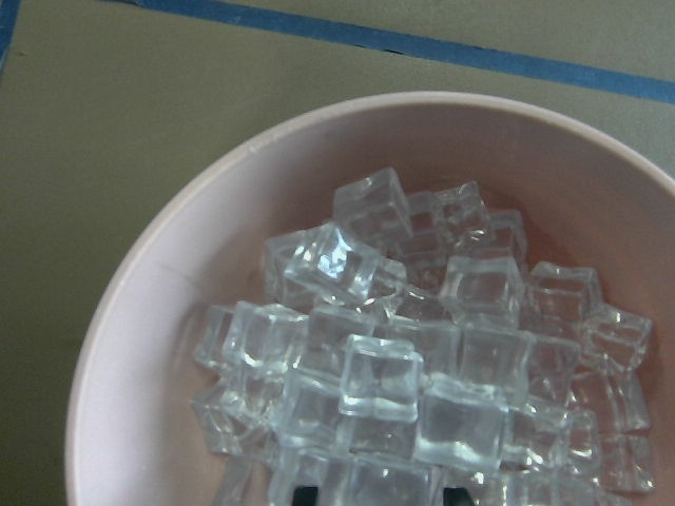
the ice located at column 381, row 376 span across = 2.5 cm.
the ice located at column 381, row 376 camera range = 15.9 cm.
